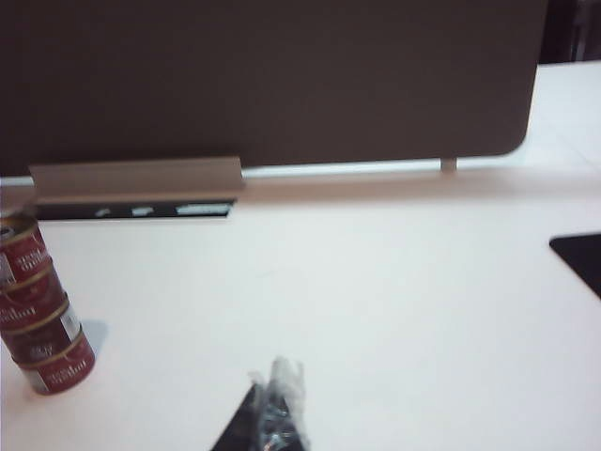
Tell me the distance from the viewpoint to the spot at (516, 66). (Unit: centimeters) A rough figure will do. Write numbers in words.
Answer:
fifty-seven centimetres
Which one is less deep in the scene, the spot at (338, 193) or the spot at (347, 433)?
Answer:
the spot at (347, 433)
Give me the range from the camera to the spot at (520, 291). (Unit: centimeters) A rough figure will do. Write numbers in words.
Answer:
forty-one centimetres
